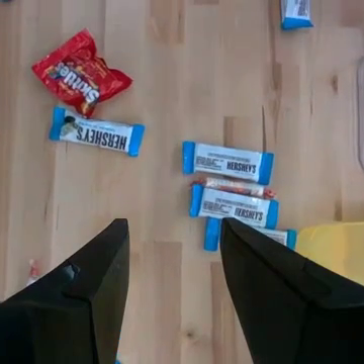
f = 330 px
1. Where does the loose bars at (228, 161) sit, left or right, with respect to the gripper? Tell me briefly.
Should be right.
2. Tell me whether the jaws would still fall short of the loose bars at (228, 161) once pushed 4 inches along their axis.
yes
